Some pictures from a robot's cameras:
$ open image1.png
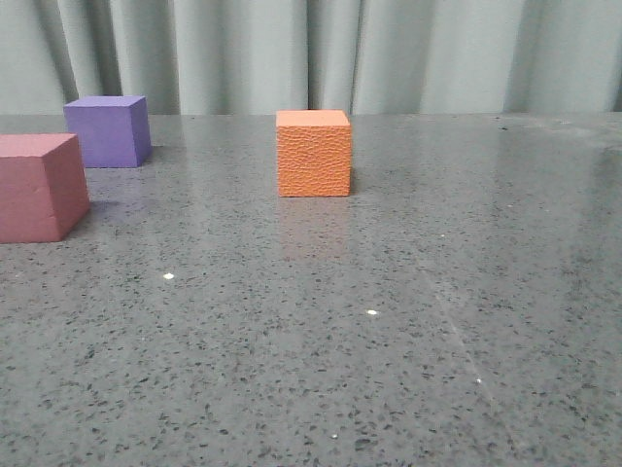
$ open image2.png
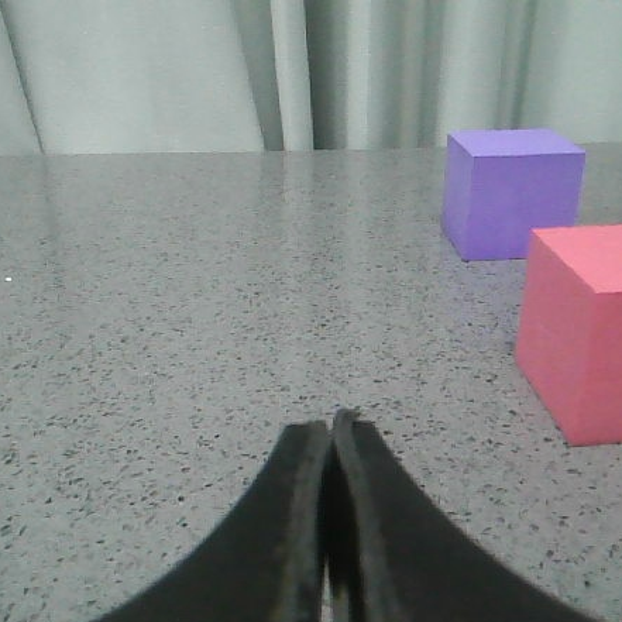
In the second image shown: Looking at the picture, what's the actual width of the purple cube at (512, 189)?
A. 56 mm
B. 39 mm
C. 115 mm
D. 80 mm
D.
